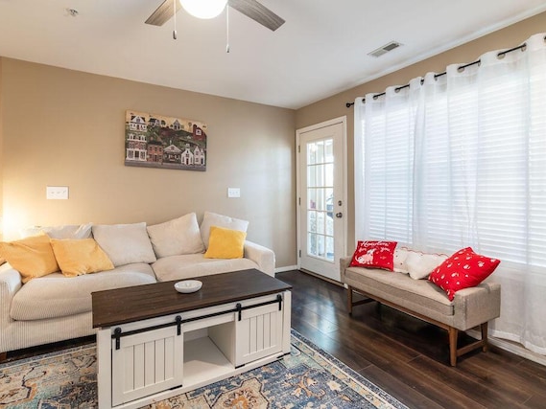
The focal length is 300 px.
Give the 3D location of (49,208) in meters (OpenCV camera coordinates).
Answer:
(-2.31, 0.04, 3.13)

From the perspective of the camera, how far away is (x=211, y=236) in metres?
3.38

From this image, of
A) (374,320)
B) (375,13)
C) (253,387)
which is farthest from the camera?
(374,320)

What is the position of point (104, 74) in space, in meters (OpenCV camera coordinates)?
(-1.85, -1.43, 3.32)

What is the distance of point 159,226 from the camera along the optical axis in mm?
3444

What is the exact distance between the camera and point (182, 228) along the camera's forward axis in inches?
137

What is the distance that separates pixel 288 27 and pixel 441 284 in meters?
2.34

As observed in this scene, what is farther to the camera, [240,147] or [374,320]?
[240,147]

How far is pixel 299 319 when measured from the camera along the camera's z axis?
2880mm

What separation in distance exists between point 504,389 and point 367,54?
283 centimetres

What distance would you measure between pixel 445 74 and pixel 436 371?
243cm

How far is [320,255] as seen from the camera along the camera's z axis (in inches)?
169

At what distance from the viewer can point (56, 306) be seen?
2237 millimetres

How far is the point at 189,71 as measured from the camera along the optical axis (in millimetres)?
3234

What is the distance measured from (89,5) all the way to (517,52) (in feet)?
10.3

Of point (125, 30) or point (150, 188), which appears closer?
point (125, 30)

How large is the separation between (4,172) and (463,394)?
420cm

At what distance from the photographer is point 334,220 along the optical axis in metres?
4.00

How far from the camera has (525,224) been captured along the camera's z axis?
2.15m

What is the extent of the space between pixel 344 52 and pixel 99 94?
265 cm

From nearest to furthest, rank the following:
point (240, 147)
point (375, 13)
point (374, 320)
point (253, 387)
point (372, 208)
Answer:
point (253, 387)
point (375, 13)
point (374, 320)
point (372, 208)
point (240, 147)

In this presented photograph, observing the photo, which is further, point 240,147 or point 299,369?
point 240,147

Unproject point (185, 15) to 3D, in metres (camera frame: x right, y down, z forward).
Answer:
(-0.65, -1.40, 2.23)
